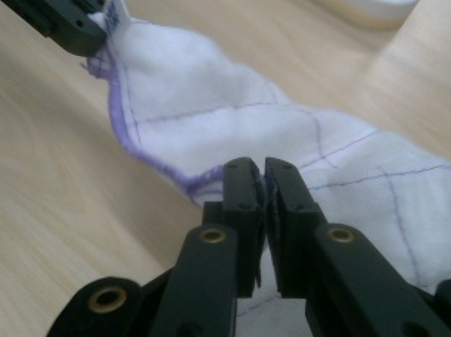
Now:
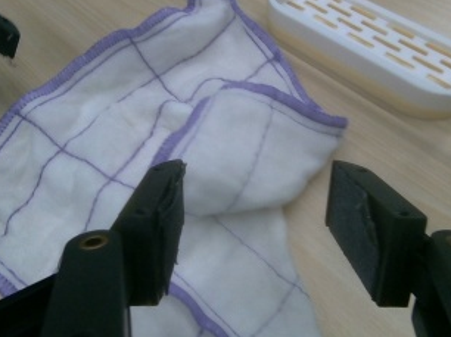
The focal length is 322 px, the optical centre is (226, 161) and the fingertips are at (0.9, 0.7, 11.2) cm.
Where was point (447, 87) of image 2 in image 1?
out of view
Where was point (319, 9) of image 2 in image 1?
out of view
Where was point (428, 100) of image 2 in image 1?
[376, 7]
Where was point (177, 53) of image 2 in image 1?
out of view
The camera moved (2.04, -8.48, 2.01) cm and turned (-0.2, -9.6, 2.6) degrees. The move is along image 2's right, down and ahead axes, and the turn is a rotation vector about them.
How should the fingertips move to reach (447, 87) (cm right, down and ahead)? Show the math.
Same point in image 1: out of view, so can't triangulate
Estimated depth ≈ 20.9 cm
Right of the camera ≈ 14.5 cm
Down from the camera ≈ -4.9 cm
From the fingertips = (right, down, depth) − fingertips = (14.5, -4.9, 20.9) − (0.9, 0.7, 11.2) = (13.6, -5.6, 9.7) cm
Would the fingertips close on that exact spot? no
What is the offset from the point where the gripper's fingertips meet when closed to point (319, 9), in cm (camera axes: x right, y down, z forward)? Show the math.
Same point in image 1: out of view, so can't triangulate
Estimated depth ≈ 25.3 cm
Right of the camera ≈ 7.4 cm
Down from the camera ≈ -12.1 cm
From the fingertips = (right, down, depth) − fingertips = (7.4, -12.1, 25.3) − (0.9, 0.7, 11.2) = (6.5, -12.8, 14.1) cm
Would the fingertips close on that exact spot? no
